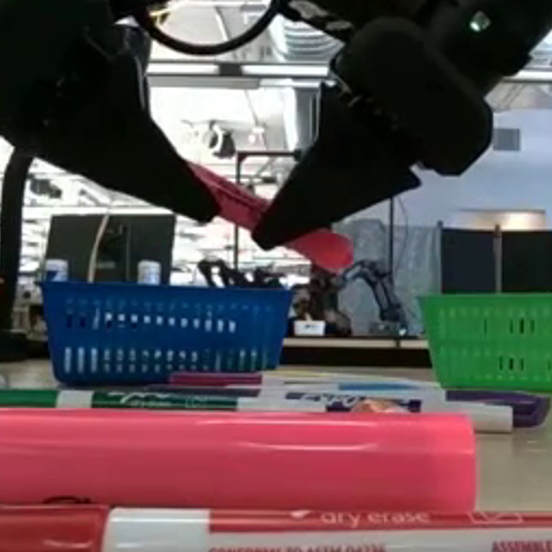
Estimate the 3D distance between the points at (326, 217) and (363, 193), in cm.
2.0
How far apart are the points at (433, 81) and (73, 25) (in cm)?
12.3
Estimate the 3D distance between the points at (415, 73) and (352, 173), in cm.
7.5
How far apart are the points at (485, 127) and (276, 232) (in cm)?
11.2
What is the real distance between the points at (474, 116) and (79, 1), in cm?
13.9
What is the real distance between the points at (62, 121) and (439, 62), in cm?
14.9
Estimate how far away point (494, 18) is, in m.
0.311
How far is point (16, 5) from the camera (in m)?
0.232
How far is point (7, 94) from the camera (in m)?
0.233
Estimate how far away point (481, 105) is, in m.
0.252
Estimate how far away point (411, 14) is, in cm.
30.8
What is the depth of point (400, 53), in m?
0.246
